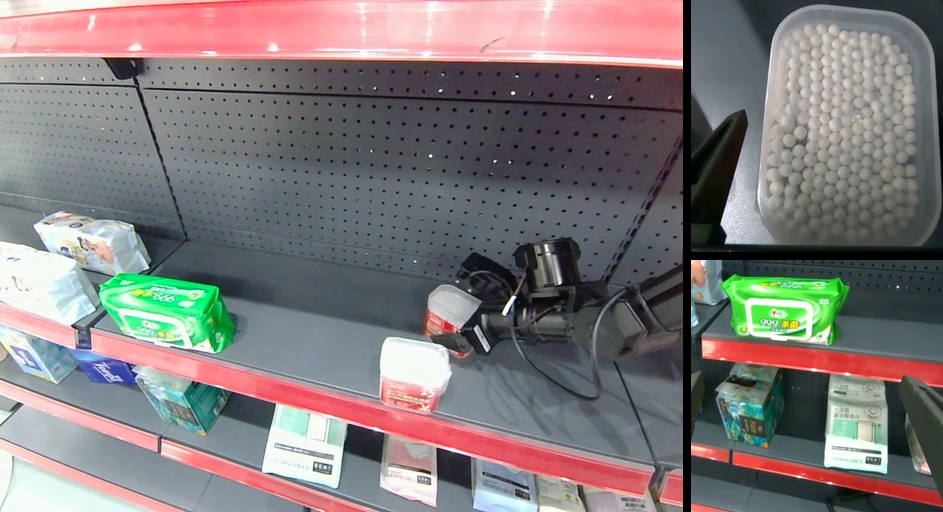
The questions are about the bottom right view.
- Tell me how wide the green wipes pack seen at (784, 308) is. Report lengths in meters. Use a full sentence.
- The real width of the green wipes pack seen at (784, 308) is roughly 0.105 m.
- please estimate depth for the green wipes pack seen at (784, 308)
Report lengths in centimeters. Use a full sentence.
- Along the camera's viewing axis, the green wipes pack seen at (784, 308) is 41.6 cm out.
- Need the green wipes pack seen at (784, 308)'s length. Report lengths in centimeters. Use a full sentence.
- The true length of the green wipes pack seen at (784, 308), not its pixel size, is 18.1 cm.
